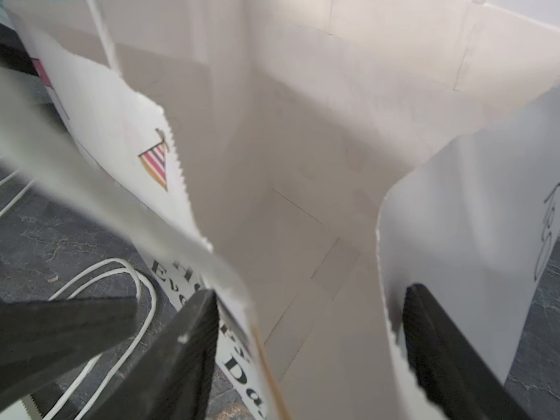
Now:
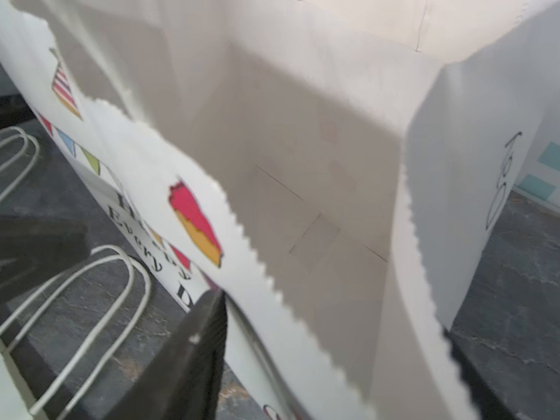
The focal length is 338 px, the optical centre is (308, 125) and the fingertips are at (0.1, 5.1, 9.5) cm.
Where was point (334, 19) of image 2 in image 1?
[367, 54]
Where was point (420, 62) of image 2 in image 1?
[457, 100]
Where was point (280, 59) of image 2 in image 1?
[306, 87]
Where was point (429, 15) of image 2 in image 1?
[470, 57]
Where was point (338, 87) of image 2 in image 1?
[366, 118]
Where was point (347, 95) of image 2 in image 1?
[376, 125]
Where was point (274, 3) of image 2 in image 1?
[304, 36]
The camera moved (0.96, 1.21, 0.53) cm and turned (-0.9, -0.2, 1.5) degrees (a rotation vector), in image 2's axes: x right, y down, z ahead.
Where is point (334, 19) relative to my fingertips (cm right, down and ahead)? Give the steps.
Same point in image 1: (367, 54)
Lens distortion: small, but non-square pixels can throw off triangulation
Estimated depth ≈ 19.1 cm
Right of the camera ≈ 1.5 cm
Down from the camera ≈ -5.6 cm
From the fingertips = (right, down, depth) - fingertips = (1.5, -5.6, 19.1) - (0.1, 5.1, 9.5) = (1.4, -10.7, 9.6) cm
Would the fingertips close on that exact spot? no
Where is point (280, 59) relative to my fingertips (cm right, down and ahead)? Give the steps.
Same point in image 1: (306, 87)
Lens distortion: small, but non-square pixels can throw off triangulation
Estimated depth ≈ 23.2 cm
Right of the camera ≈ -1.9 cm
Down from the camera ≈ -4.2 cm
From the fingertips = (right, down, depth) - fingertips = (-1.9, -4.2, 23.2) - (0.1, 5.1, 9.5) = (-2.0, -9.3, 13.7) cm
Would the fingertips close on that exact spot? no
